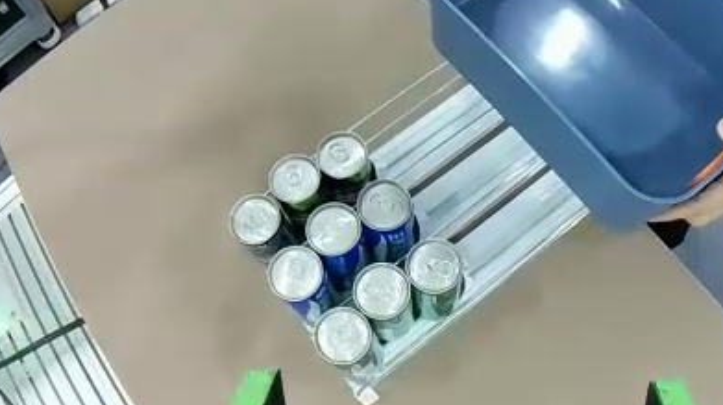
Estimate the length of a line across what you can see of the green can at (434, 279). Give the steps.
Physical size ≈ 4.8 cm
Edge pixels: (411, 285), (463, 273)
Size in pixels = sqrt((463 - 411)^2 + (285 - 273)^2) = 53 px
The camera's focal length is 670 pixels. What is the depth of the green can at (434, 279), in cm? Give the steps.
Depth = focal length * physical size / size in pixels = 670 * 4.8 / 53 = 60.7 cm
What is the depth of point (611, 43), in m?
0.598
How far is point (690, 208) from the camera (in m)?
0.463
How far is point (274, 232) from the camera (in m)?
0.621
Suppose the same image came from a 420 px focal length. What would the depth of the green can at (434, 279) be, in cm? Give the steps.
Depth = focal length * physical size / size in pixels = 420 * 4.8 / 53 = 38.0 cm
